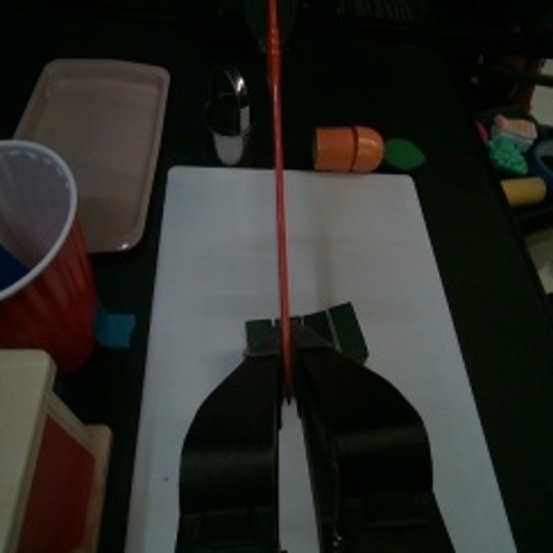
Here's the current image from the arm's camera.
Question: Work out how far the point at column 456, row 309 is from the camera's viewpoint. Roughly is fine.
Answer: 31 cm

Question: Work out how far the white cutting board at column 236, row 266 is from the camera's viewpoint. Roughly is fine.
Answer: 31 cm

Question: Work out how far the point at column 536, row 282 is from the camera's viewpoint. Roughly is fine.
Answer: 33 cm

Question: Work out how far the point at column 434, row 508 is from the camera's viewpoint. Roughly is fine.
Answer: 7 cm

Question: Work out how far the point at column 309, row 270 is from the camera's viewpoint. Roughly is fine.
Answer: 32 cm

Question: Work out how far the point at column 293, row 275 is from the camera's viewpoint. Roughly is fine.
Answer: 31 cm

